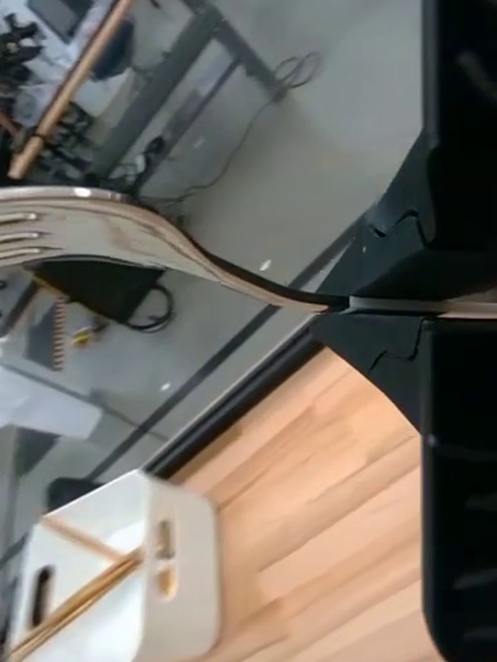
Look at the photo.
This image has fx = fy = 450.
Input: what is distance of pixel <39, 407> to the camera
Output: From the lens, pixel <39, 407> is about 2.06 meters away.
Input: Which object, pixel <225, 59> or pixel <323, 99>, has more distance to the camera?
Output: Measured from the camera, the farther of pixel <225, 59> and pixel <323, 99> is pixel <225, 59>.
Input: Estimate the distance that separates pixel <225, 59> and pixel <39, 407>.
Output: The estimated distance from pixel <39, 407> to pixel <225, 59> is 2.02 meters.
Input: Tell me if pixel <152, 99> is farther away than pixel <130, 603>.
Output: Yes
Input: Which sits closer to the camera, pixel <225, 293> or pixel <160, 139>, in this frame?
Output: Comparing pixel <225, 293> and pixel <160, 139>, the smaller distance from the camera belongs to pixel <225, 293>.
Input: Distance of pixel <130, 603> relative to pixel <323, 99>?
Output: The real-world distance between pixel <323, 99> and pixel <130, 603> is approximately 2.20 meters.
